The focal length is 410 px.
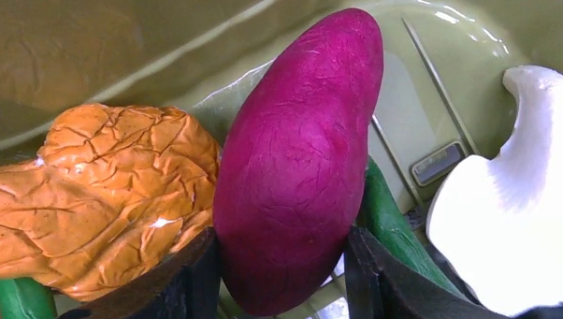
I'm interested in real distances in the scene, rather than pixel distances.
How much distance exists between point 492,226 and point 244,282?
3.79 inches

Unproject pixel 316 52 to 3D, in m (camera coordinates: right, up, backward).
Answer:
(0.011, 0.033, -0.127)

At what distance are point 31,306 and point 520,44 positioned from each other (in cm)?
19.8

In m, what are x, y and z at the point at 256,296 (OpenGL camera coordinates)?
(-0.008, -0.043, -0.125)

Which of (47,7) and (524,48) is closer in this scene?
(47,7)

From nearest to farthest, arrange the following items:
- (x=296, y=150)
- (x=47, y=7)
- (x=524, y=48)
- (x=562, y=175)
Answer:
(x=47, y=7), (x=296, y=150), (x=562, y=175), (x=524, y=48)

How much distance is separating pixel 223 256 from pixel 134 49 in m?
0.07

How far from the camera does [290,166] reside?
11.0 cm

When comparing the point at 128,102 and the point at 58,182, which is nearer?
the point at 58,182

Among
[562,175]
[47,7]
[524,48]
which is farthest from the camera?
[524,48]

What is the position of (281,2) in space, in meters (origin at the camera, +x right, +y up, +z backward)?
(0.000, 0.050, -0.133)

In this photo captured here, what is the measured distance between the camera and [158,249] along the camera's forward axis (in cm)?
13.7

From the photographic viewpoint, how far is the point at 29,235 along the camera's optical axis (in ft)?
0.36

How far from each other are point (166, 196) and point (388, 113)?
0.10 m

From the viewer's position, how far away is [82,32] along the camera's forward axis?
9.2 cm

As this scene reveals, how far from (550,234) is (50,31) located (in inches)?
6.61

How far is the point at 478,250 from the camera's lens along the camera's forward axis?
14.9 centimetres

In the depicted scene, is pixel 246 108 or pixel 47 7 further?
pixel 246 108

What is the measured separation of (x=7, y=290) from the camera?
0.12 metres

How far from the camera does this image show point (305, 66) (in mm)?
124

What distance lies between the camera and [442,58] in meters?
0.17

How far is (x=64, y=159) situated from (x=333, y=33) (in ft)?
0.29

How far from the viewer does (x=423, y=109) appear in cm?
17.3
